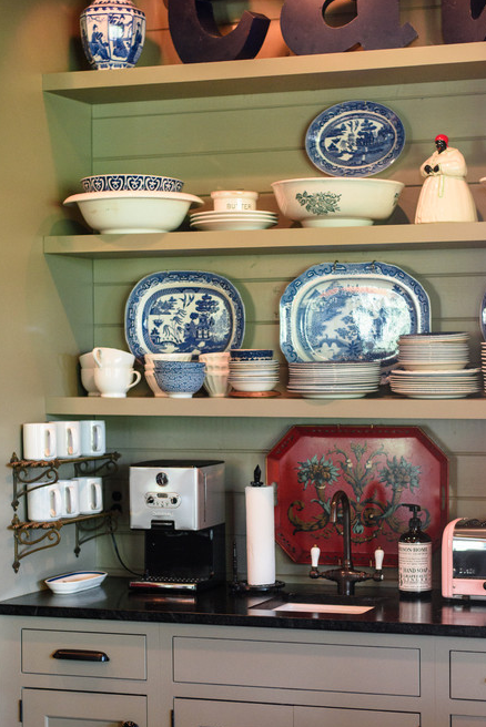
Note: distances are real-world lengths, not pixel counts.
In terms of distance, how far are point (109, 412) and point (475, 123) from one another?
1.36 metres

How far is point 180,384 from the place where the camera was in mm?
3371

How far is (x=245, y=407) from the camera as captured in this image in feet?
10.7

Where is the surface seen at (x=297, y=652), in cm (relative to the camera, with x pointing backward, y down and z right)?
(-290, 74, 14)

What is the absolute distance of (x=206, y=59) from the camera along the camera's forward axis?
11.1 feet

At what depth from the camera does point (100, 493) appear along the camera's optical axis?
356 cm

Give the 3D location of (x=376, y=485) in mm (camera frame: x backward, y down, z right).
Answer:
(-3419, 368, 402)

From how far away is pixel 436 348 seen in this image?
3.13 metres

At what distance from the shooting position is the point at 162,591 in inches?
129

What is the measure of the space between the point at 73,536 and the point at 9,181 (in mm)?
1107

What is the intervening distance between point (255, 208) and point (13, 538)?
47.5 inches

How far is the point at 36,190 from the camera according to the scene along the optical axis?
11.2 ft

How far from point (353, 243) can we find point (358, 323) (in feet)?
1.11

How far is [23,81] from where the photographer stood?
3.35 m

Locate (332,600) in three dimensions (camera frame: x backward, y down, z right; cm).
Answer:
(-316, 66, 25)

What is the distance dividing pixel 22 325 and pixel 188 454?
683 mm

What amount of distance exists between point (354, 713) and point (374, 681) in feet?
0.32

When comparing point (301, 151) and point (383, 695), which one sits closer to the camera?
point (383, 695)

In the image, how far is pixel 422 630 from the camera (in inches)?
110

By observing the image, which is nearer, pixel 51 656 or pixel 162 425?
pixel 51 656

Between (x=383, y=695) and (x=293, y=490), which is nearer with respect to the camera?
(x=383, y=695)
